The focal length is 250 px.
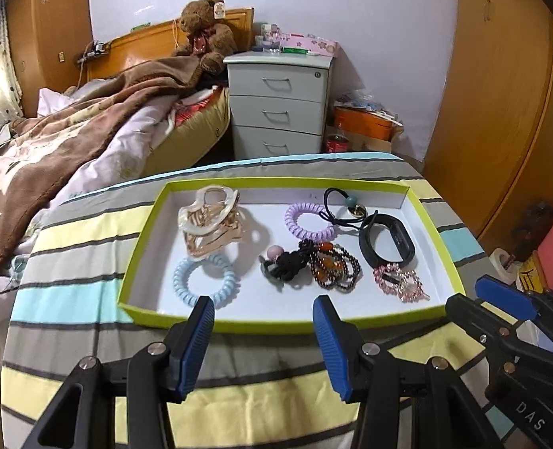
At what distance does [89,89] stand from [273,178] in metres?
1.712

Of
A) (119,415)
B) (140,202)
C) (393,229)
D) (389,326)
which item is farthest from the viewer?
(140,202)

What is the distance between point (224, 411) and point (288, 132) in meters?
0.973

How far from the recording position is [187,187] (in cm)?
24.9

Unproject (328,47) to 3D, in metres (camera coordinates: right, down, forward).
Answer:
(0.250, -0.814, 0.892)

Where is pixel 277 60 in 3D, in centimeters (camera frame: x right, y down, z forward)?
(1.2, -59.9, 75.0)

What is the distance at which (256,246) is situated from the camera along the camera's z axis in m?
0.224

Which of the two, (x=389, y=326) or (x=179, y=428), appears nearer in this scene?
(x=179, y=428)

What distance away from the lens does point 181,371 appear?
6.4cm

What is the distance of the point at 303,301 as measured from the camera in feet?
0.611

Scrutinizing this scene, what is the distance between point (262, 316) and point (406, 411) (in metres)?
0.138

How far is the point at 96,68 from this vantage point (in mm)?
1228

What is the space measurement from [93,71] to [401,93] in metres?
2.191

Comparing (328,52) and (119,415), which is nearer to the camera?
(119,415)

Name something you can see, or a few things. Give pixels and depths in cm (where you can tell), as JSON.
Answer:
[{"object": "lime-edged tray", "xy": [138, 283], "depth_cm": 17.3}, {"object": "black band", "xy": [383, 239]}, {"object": "striped cloth", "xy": [226, 394], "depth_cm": 13.3}]

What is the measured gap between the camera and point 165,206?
0.773ft

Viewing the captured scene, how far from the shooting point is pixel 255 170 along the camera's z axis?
1.036ft

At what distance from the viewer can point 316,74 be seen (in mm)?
753
